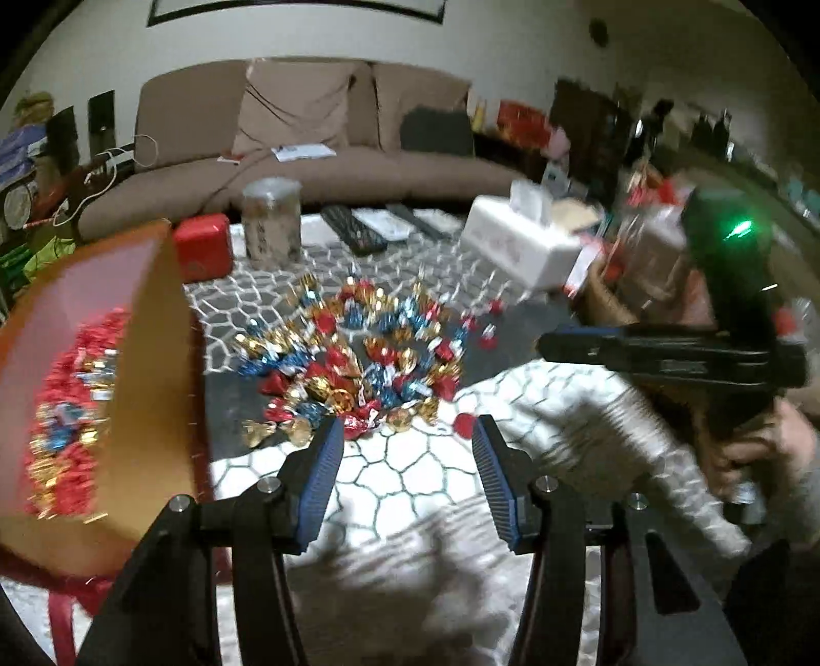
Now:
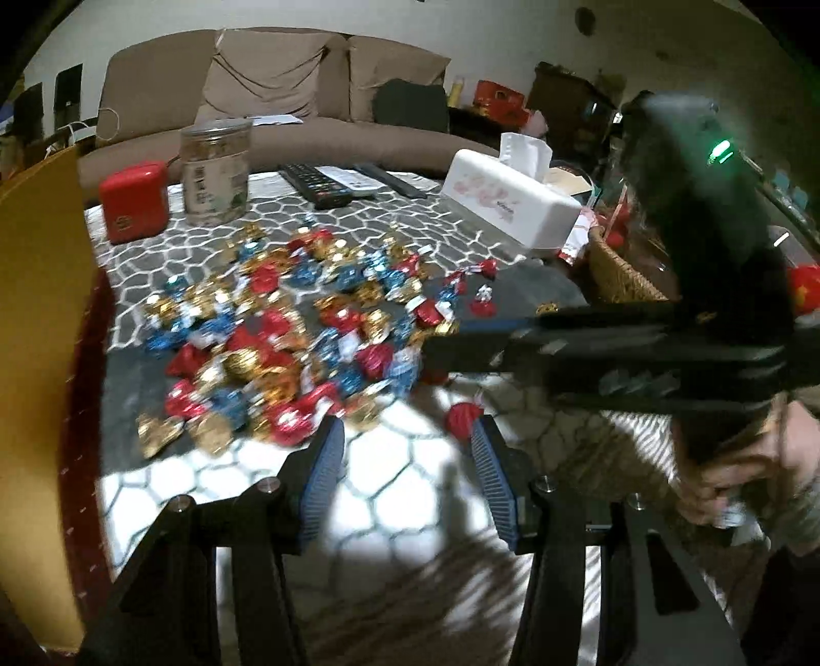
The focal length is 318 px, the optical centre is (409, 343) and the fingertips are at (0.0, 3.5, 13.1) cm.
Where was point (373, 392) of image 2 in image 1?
[408, 406]
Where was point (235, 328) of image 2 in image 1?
[309, 361]
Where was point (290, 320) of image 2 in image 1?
[347, 355]
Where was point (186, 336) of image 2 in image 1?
[275, 367]
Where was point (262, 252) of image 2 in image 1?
[320, 300]
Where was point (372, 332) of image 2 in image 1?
[404, 365]
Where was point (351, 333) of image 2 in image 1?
[390, 365]
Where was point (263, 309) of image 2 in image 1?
[325, 346]
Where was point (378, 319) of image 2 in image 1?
[409, 355]
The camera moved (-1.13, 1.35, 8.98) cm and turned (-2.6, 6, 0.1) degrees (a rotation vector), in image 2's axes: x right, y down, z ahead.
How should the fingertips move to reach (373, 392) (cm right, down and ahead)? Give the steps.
Match in image 1: (408, 406)
Lens distortion: small
With the camera's turn undone = (408, 406) rotated by (2.6, -6, -0.1) degrees = (375, 391)
Parallax in x = 375 - 373 = 2 px, too small to triangulate
Depth by eye: about 17.4 cm
Right of the camera = (x - centre x) * depth / focal length = (373 - 409) * 17.4 / 318 = -2.0 cm
Down from the camera = (y - centre y) * depth / focal length = (392 - 343) * 17.4 / 318 = 2.7 cm
Offset = (right, down, depth) - fingertips = (-2.0, 2.7, 17.4) - (0.0, 3.5, 13.1) = (-2.0, -0.8, 4.3) cm
If I closed now, would that point be between the fingertips? no
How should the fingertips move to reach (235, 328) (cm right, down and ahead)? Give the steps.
Match in image 1: (309, 361)
Lens distortion: too large to triangulate
Depth by eye: about 16.9 cm
Right of the camera: about -10.4 cm
Down from the camera: about -0.9 cm
Offset = (right, down, depth) - fingertips = (-10.4, -0.9, 16.9) - (0.0, 3.5, 13.1) = (-10.4, -4.4, 3.8) cm
If I closed now, would that point be between the fingertips? no
